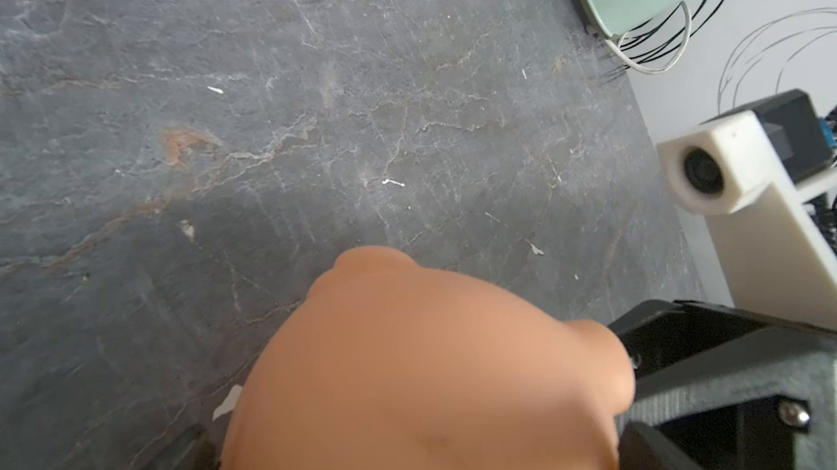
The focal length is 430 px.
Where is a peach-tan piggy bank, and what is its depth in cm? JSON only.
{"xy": [496, 465], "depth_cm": 7.9}
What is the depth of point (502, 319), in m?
0.10
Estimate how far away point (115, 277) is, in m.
0.13
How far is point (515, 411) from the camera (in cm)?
8.5
